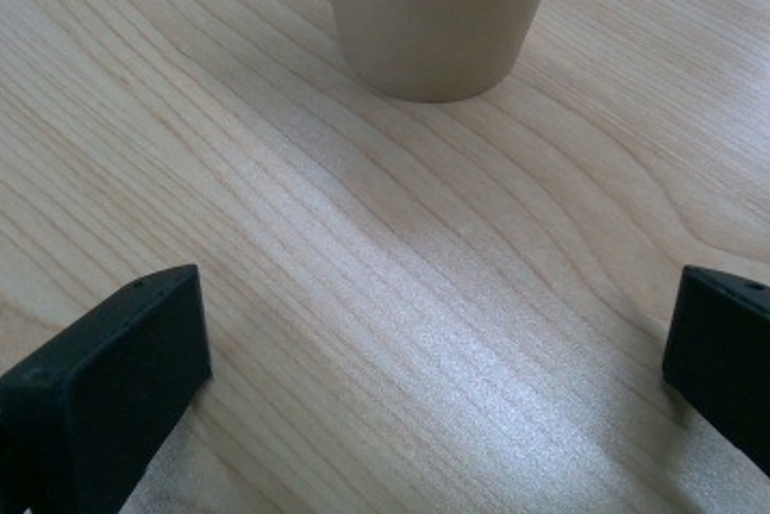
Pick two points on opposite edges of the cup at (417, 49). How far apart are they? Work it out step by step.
Physical span ≈ 4.8 cm
Endpoints: (343, 49), (519, 49)
Apparent span = 519 - 343 = 176 px
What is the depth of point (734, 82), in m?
0.131
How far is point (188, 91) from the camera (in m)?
0.131
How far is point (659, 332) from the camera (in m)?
0.099
